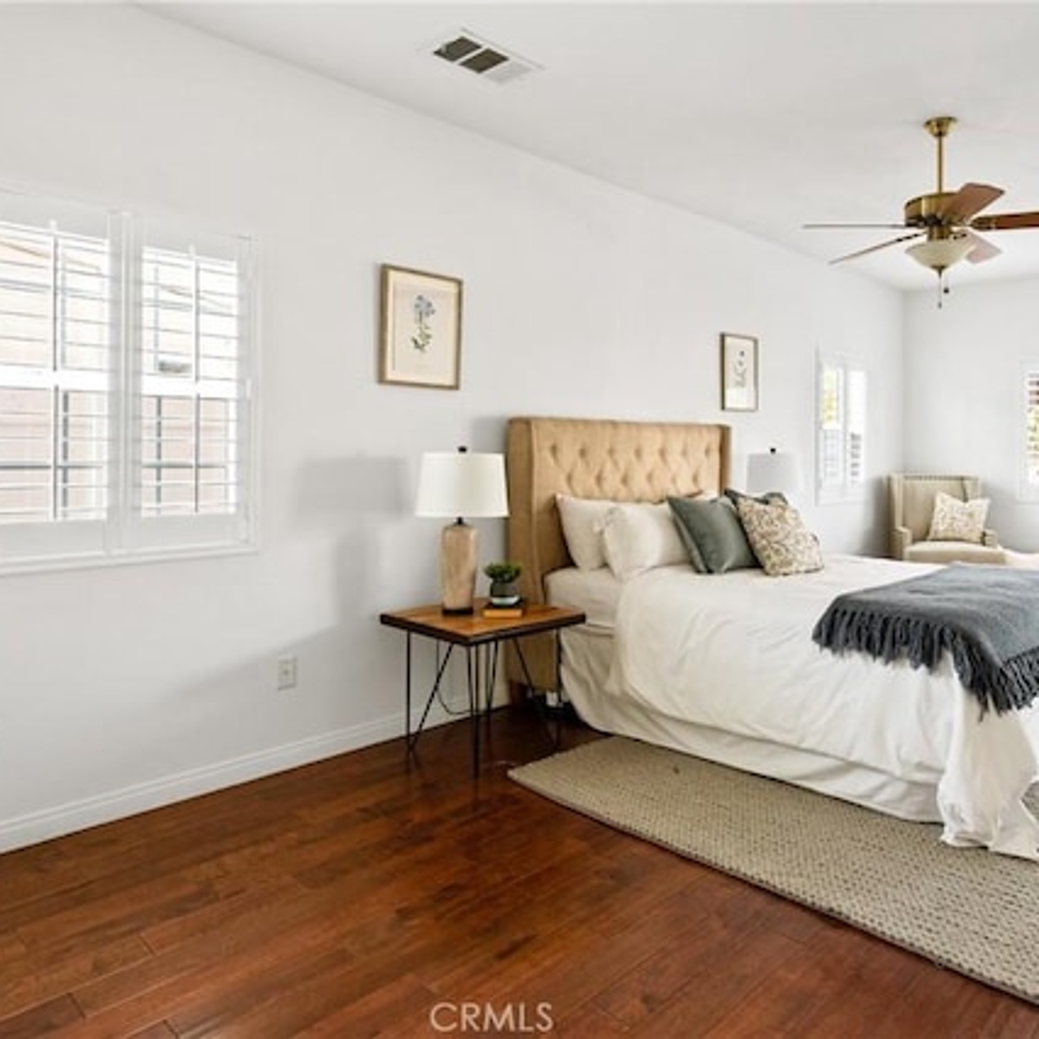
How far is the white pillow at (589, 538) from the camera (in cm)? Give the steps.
Edges: (587, 498), (587, 570)
Actual size ≈ 34.1 cm
Apparent size = 570 - 498 = 72 px
Focal length ≈ 870 px
Distance from the camera = focal length · actual size / apparent size = 870 · 34.1 / 72 = 412.0 cm
